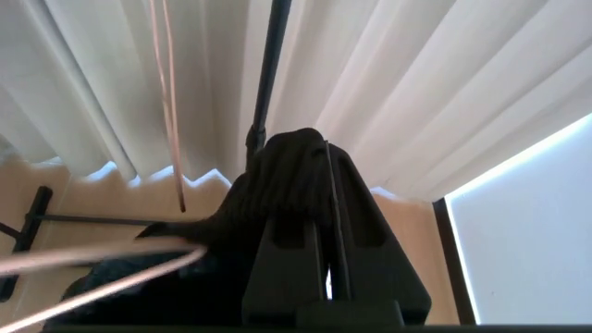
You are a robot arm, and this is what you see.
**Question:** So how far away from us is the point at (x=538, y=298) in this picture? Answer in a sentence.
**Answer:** I'd say 101.2 cm.

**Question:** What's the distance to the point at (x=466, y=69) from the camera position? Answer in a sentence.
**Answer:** I'd say 76.3 cm.

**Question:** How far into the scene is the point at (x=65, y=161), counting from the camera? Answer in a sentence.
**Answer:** The depth is 108.8 cm.

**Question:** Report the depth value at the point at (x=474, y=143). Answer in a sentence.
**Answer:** The depth is 105.8 cm.

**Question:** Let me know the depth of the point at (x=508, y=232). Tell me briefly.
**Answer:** Somewhere near 117.6 cm.

